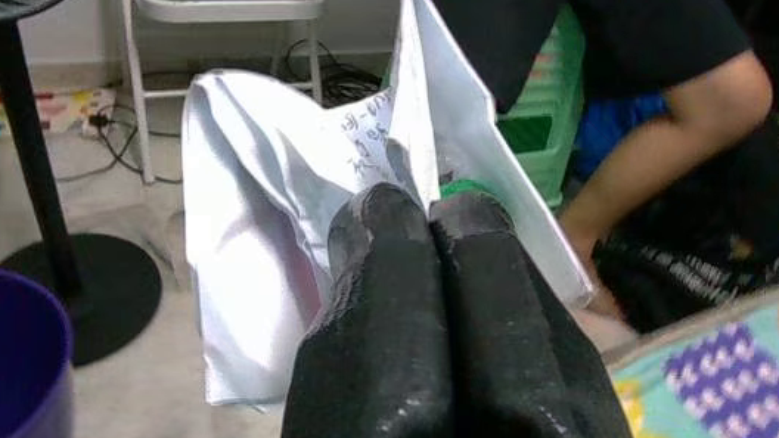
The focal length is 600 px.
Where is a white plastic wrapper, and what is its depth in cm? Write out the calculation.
Location: (273, 162)
Edges: (187, 238), (503, 142)
Span in the image = sqrt((503 - 187)**2 + (238 - 142)**2) = 330 px
Actual span ~ 6.6 cm
Depth = focal length * actual span / span in the image = 600 * 6.6 / 330 = 12.0 cm
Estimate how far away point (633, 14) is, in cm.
87.4
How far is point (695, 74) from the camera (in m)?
0.874
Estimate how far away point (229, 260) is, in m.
0.115
